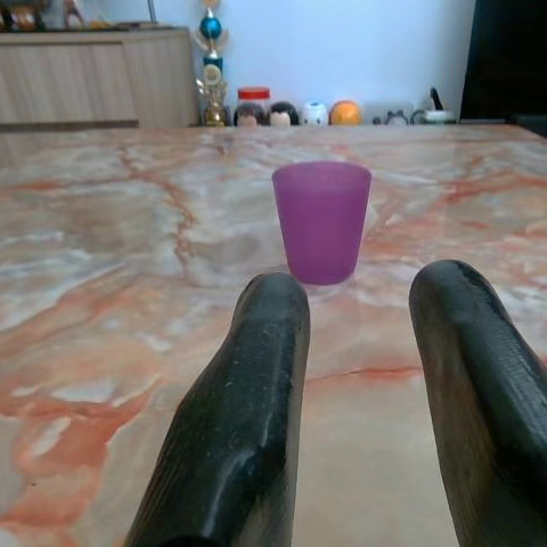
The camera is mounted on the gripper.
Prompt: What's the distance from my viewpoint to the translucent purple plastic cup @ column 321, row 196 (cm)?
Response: 31.7 cm.

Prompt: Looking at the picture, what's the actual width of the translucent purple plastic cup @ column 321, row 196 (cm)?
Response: 6.1 cm.

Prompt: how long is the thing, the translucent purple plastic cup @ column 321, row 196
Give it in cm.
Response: 9.6 cm.

